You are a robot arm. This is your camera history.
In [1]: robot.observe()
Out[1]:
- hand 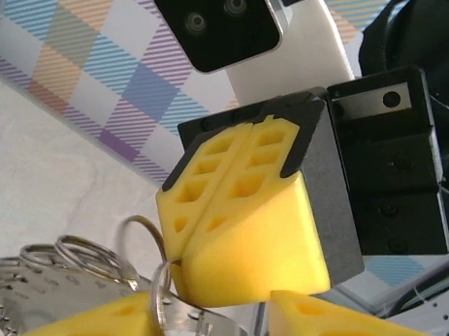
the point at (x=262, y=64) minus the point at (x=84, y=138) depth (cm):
-54.6
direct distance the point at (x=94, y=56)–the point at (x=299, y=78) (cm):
62.5
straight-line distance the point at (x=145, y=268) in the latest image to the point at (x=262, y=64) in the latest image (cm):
50.7
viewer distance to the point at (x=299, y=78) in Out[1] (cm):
16.4
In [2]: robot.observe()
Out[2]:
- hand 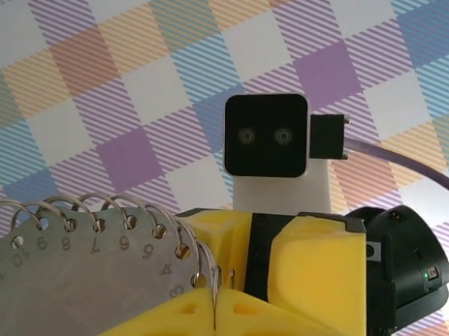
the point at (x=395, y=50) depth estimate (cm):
61.2
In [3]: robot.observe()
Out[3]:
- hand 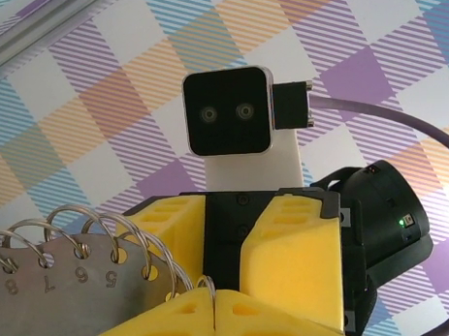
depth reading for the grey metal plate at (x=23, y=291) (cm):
10.7
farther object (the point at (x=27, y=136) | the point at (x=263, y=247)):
point at (x=27, y=136)
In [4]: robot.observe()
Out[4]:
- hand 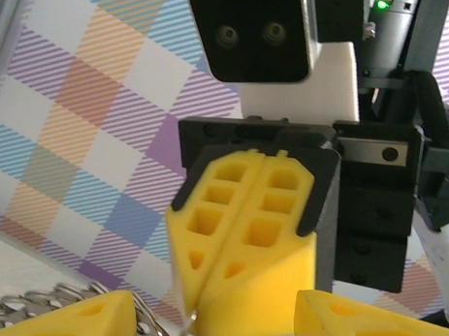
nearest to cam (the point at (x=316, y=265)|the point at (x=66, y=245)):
point at (x=316, y=265)
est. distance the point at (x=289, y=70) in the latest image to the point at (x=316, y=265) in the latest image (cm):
7.1
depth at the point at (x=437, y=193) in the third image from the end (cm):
64.9
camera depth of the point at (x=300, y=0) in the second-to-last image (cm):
58.4
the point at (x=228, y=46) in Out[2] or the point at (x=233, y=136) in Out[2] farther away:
point at (x=228, y=46) in Out[2]
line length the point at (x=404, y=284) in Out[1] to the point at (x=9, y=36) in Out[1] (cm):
95.4
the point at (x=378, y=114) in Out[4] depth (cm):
24.2
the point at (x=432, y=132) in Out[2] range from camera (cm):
63.3
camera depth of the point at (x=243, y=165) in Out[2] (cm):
19.4
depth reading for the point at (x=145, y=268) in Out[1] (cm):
60.6
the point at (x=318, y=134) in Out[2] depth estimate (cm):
18.9
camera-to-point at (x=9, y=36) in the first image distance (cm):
71.3
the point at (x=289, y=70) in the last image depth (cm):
14.2
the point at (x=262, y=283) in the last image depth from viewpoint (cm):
10.3
